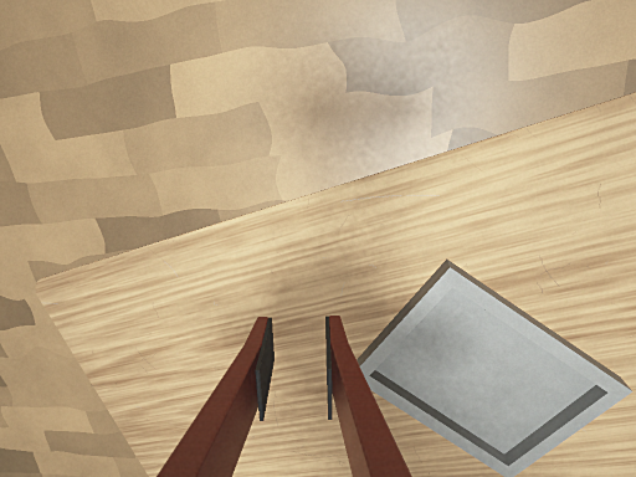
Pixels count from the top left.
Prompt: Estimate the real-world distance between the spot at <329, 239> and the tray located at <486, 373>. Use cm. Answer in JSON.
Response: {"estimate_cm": 11.8}

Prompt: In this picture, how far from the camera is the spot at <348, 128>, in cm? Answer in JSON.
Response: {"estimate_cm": 18.6}

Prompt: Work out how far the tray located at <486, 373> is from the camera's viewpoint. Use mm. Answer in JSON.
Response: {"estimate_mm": 215}

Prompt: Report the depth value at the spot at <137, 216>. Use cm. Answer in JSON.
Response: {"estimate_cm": 22.3}

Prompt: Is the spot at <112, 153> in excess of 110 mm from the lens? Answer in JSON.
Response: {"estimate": true}

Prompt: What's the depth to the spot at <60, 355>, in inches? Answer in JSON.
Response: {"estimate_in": 10.8}

